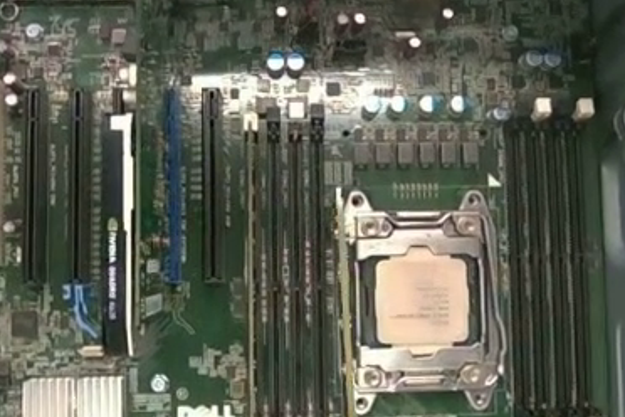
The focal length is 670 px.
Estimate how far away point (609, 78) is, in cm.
31.6
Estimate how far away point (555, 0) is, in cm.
33.0
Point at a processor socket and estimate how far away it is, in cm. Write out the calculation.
Position in the image: (422, 266)
Edges: (419, 212), (430, 391)
Size in the image = √((430 − 419)² + (391 − 212)²) = 179 px
Real size ≈ 8.3 cm
Depth = focal length × real size ÷ size in the image = 670 × 8.3 ÷ 179 = 31.1 cm
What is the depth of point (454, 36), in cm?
32.6
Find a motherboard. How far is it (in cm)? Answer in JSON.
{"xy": [266, 229], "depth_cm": 31.2}
